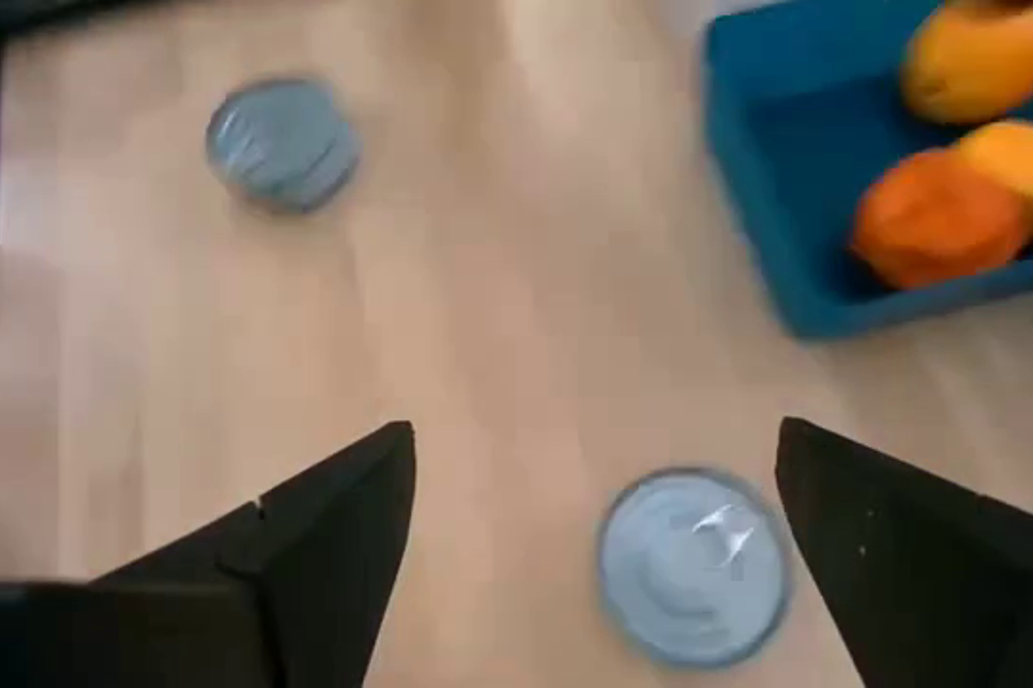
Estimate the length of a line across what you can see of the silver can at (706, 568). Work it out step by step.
Physical span ≈ 8.4 cm
Edge pixels: (597, 568), (789, 568)
Apparent span = 789 - 597 = 192 px
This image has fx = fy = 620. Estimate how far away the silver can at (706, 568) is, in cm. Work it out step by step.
Distance from the camera = focal length × physical span / apparent span = 620 × 8.4 / 192 = 27.1 cm
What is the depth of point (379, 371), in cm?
35.7
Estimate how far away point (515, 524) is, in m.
0.319
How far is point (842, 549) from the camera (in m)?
0.087
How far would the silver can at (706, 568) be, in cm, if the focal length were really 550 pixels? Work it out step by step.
Distance from the camera = focal length × physical span / apparent span = 550 × 8.4 / 192 = 24.1 cm
